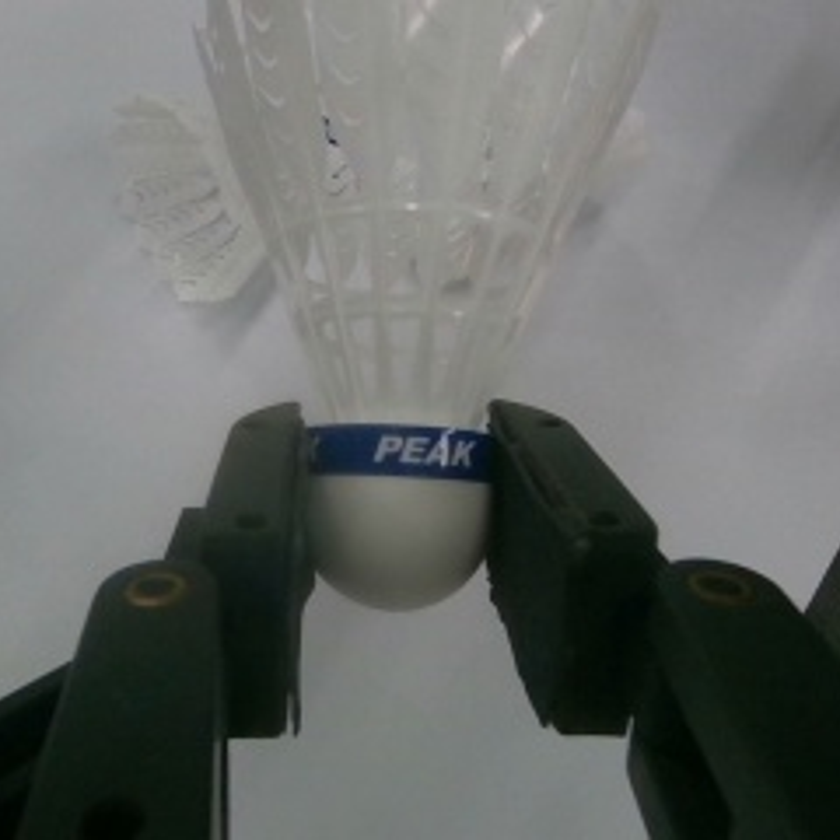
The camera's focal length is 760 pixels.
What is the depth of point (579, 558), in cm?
7.4
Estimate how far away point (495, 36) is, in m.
0.073
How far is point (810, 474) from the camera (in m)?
0.285
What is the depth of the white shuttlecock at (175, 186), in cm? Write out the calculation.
Physical size ≈ 7.3 cm
Endpoints: (141, 100), (221, 298)
Size in the image = √((221 - 141)² + (298 - 100)²) = 214 px
Distance from the camera = focal length × physical size / size in the image = 760 × 7.3 / 214 = 25.9 cm
